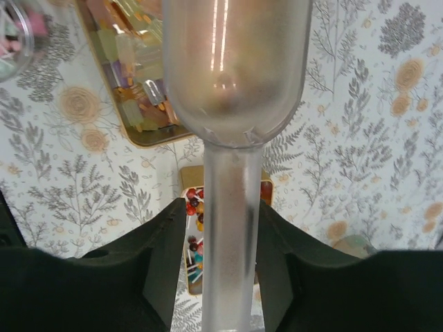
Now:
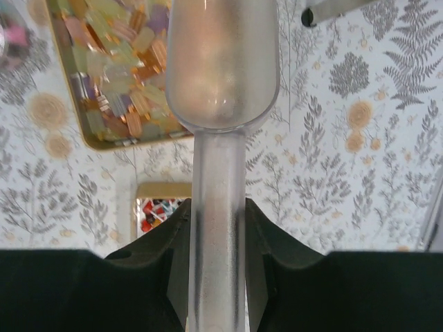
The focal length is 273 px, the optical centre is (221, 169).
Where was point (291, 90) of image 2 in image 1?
[337, 54]
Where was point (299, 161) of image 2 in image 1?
[341, 130]
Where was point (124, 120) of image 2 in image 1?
[162, 108]
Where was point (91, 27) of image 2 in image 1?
[116, 5]
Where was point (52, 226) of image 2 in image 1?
[99, 217]
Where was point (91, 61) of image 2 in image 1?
[121, 45]
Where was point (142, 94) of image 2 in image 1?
hidden
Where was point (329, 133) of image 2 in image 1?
[375, 97]
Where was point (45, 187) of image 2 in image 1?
[87, 182]
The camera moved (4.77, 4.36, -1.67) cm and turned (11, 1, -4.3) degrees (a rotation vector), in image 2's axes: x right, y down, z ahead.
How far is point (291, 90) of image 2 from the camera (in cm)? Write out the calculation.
In image 1: (337, 54)
Lens distortion: small
Without the rotation = (337, 54) rotated by (-11, -1, 4.3) degrees = (331, 120)
Disparity in x = 331 - 291 = 40 px
Pixels from centre = 331 - 221 = 110 px
Depth = (focal length * move right - pixels from centre * move ahead) / disparity = (273 * 4.77 - 110 * (-1.67)) / 40 = (1302.21 - (-183.7)) / 40 = 1485.91 / 40 = 37.1 cm
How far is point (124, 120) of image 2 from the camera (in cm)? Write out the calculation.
In image 1: (162, 108)
Lens distortion: small
Without the rotation = (162, 108) rotated by (-11, -1, 4.3) degrees = (161, 157)
Disparity in x = 161 - 124 = 37 px
Pixels from centre = 161 - 221 = -60 px
Depth = (focal length * move right - pixels from centre * move ahead) / disparity = (273 * 4.77 - (-60) * (-1.67)) / 37 = (1302.21 - 100.2) / 37 = 1202.01 / 37 = 32.5 cm
